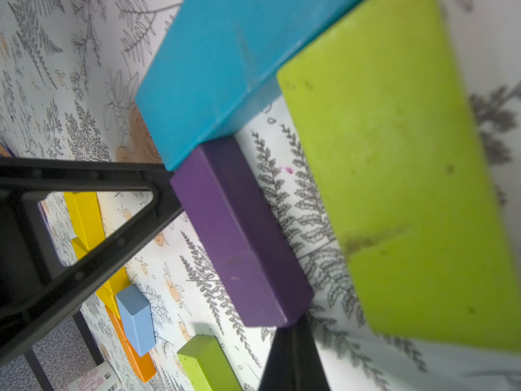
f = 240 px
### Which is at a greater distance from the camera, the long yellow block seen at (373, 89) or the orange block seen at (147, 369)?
the orange block

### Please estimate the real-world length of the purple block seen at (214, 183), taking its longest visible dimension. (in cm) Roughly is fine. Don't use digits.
six centimetres

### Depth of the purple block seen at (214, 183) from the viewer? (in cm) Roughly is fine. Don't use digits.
eight centimetres

